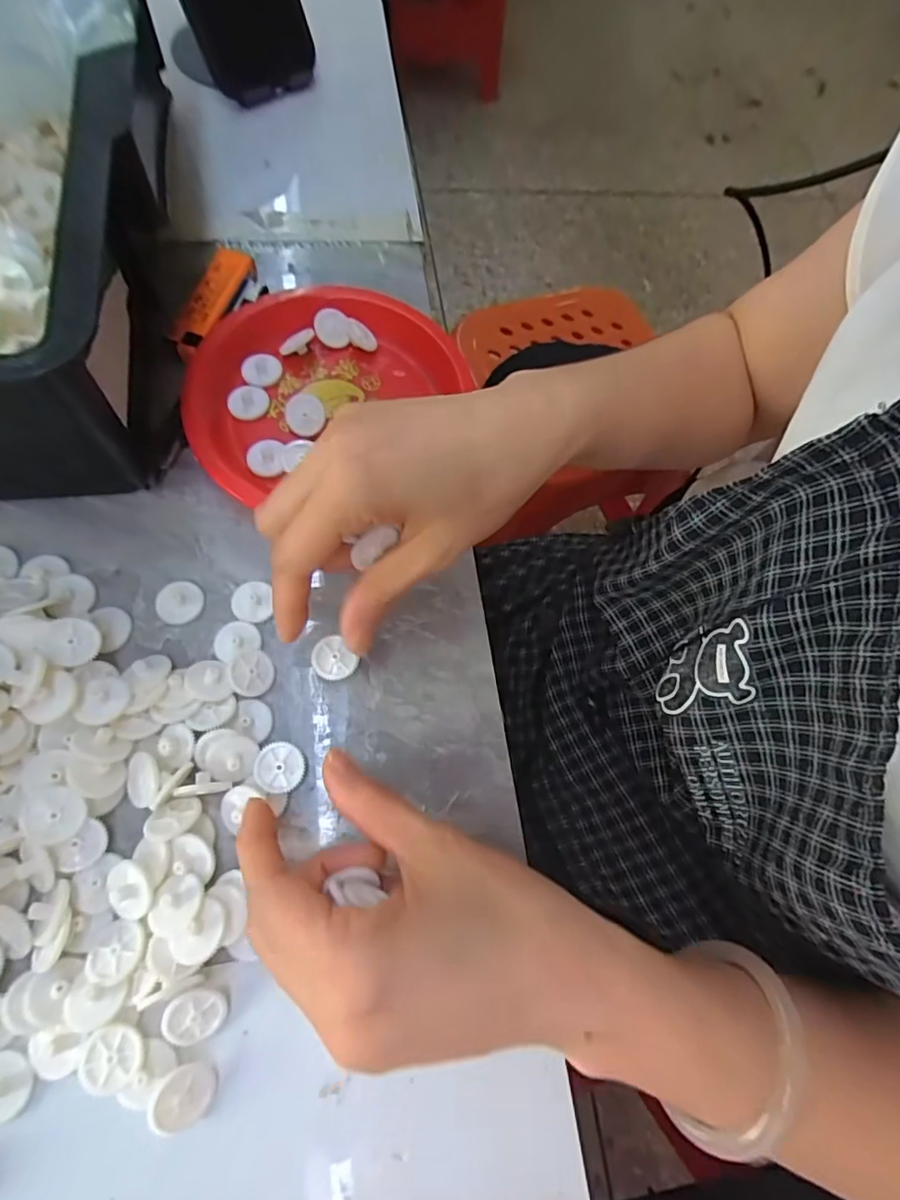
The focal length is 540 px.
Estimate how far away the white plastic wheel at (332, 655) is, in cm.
25.9
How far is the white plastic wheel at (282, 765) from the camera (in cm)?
24.2
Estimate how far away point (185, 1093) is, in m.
0.198
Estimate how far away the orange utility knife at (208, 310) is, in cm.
31.8
